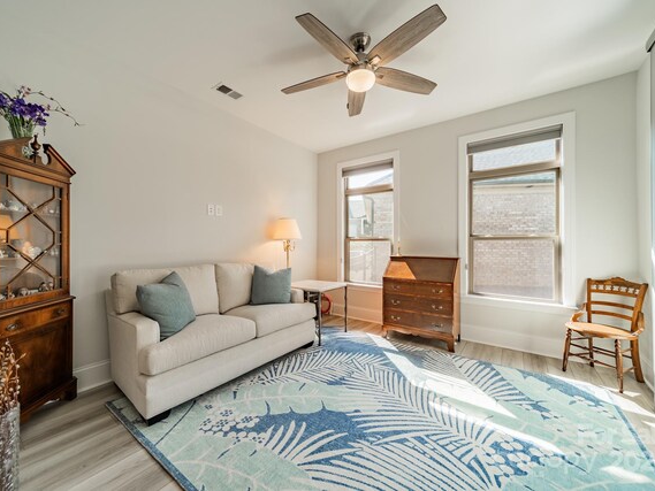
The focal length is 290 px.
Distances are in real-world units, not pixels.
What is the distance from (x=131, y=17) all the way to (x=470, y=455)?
11.7 ft

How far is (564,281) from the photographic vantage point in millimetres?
2975

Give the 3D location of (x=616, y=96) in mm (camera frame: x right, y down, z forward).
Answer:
(2729, -1414, 2699)

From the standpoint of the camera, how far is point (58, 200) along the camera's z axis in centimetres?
210

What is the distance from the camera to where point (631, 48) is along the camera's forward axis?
232cm

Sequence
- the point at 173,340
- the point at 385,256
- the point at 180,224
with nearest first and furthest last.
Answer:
the point at 173,340
the point at 180,224
the point at 385,256

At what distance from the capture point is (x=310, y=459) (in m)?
1.60

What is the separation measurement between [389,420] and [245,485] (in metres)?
0.98

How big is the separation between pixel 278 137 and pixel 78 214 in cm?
260

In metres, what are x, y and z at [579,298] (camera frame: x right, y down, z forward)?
(2.56, 0.54, 2.90)

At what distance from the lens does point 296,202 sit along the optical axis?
451 cm

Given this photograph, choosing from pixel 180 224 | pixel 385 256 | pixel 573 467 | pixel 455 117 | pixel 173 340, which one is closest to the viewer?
pixel 573 467

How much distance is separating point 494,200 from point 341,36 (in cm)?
251

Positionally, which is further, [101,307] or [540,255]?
[540,255]

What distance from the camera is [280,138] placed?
4200 mm

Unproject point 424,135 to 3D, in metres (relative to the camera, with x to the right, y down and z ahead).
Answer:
(1.30, -1.48, 3.83)

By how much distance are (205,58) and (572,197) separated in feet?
12.2

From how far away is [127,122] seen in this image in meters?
2.61

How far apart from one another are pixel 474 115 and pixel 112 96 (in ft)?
12.5

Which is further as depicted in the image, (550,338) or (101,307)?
(550,338)

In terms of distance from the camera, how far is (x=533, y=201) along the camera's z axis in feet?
10.6

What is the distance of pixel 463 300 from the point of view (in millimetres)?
3557

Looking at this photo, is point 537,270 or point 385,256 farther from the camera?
point 385,256
